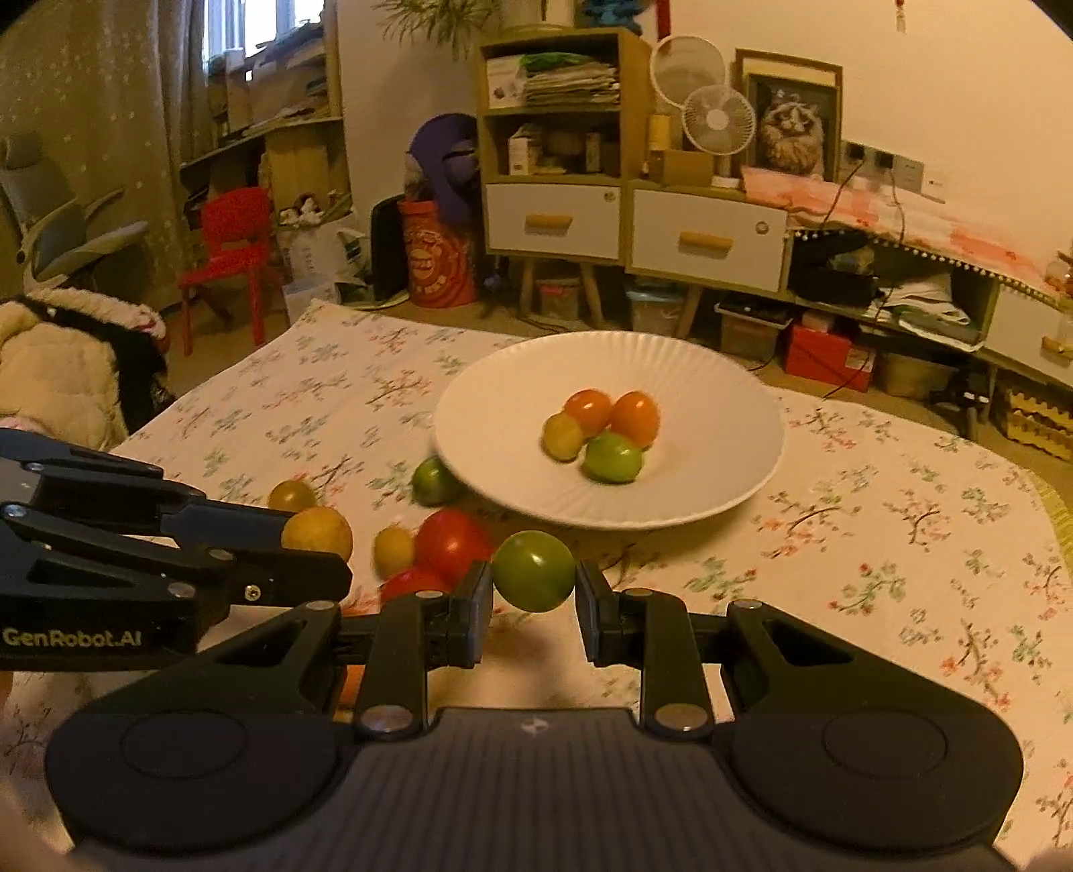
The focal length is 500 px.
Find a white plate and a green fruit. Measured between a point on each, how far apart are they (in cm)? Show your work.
White plate: pixel (717, 449), depth ≈ 28.5 cm
Green fruit: pixel (530, 564), depth ≈ 14.5 cm
Difference in the image plane ≈ 11.7 cm
Depth difference = 28.5 - 14.5 = 14.0 cm
Distance = sqrt(difference in the image plane^2 + depth difference^2) = sqrt(11.7^2 + 14.0^2) = 18.2 cm
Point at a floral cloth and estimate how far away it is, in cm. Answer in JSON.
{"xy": [888, 531], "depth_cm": 24.1}
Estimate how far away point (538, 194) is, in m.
1.12
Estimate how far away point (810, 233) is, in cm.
88.1
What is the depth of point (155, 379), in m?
0.53
